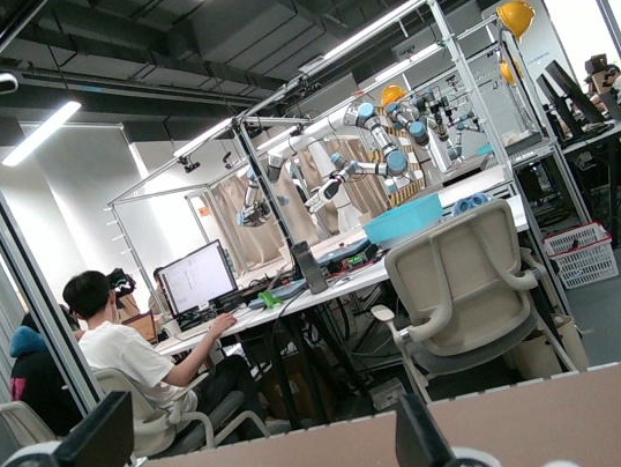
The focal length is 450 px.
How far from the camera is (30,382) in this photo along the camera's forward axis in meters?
2.03

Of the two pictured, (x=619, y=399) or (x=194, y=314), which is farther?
(x=194, y=314)

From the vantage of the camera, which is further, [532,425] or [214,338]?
[214,338]

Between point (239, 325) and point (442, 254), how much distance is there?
1017 mm

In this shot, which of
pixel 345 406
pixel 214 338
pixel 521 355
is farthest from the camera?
pixel 345 406

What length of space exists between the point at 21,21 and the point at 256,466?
8.215 feet

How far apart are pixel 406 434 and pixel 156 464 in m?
0.83

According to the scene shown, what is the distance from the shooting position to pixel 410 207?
2.02m

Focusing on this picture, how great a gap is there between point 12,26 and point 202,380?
6.559 feet

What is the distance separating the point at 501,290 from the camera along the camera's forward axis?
4.707 feet

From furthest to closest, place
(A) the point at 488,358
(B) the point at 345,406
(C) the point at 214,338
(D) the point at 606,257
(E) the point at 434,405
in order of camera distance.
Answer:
(D) the point at 606,257 → (B) the point at 345,406 → (C) the point at 214,338 → (A) the point at 488,358 → (E) the point at 434,405

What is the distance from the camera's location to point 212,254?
8.443ft

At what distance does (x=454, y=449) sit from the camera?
1.569 feet

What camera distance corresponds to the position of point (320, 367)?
239.4cm

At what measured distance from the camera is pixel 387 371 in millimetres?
2491

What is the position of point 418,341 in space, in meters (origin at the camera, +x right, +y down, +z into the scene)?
(0.347, 0.349, 1.444)

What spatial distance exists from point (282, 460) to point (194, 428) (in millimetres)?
1410

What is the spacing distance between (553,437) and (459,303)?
3.292 ft

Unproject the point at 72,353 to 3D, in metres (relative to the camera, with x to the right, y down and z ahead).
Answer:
(-0.471, 0.236, 0.853)

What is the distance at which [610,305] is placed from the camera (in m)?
2.24

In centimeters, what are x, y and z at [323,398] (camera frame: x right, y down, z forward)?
(6.9, 87.4, 234.8)

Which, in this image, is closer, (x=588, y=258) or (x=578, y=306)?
(x=578, y=306)

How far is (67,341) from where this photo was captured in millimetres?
853
